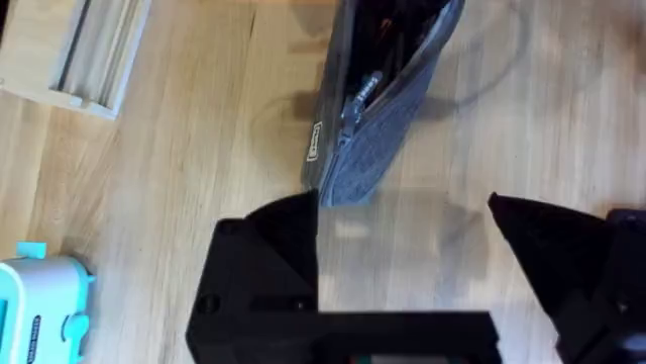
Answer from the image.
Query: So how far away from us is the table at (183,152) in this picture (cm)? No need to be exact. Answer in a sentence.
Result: The distance from the camera to the table at (183,152) is 41 centimetres.
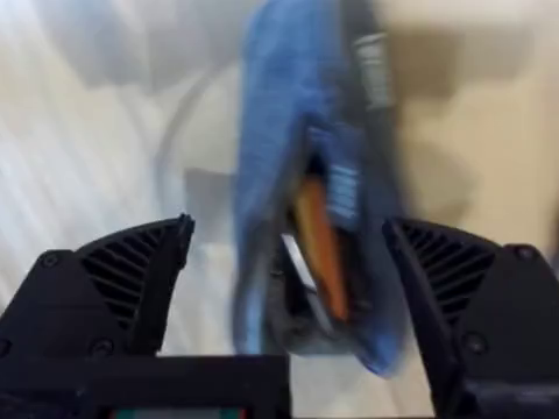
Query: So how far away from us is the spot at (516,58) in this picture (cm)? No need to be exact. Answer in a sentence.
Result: The distance from the camera to the spot at (516,58) is 25 centimetres.
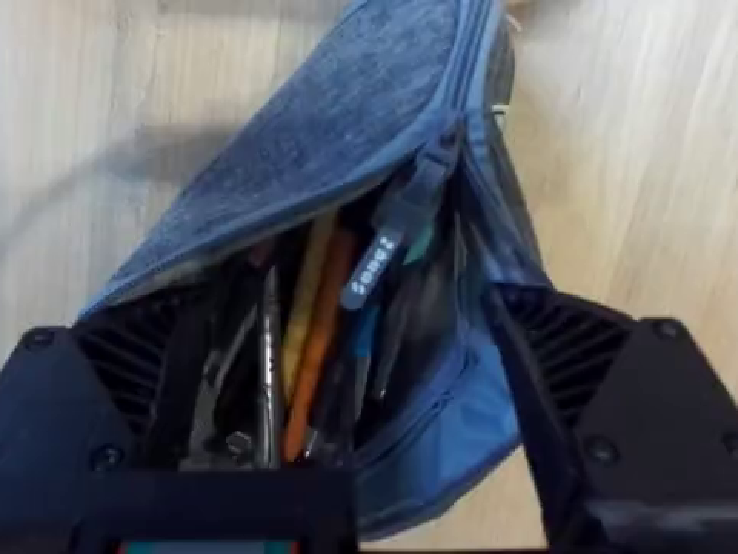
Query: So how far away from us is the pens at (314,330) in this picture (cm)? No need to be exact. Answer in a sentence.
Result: The distance from the camera to the pens at (314,330) is 23 centimetres.
